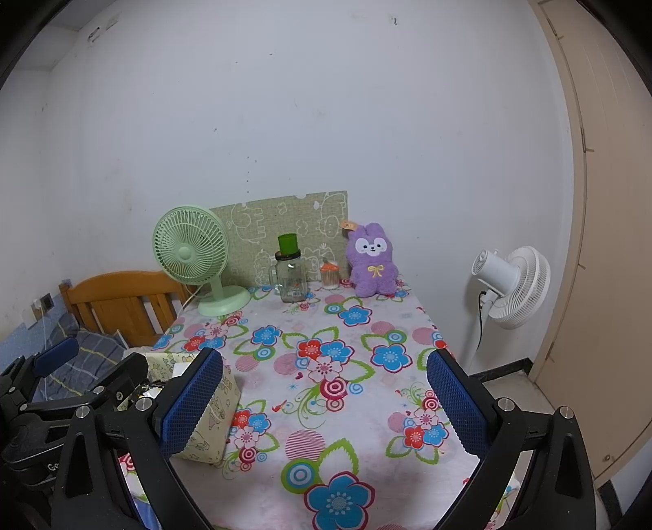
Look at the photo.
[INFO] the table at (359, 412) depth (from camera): 35.2 cm
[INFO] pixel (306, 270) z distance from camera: 82.5 cm
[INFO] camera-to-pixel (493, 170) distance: 67.5 cm
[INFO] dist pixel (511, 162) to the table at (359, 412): 94.8 cm
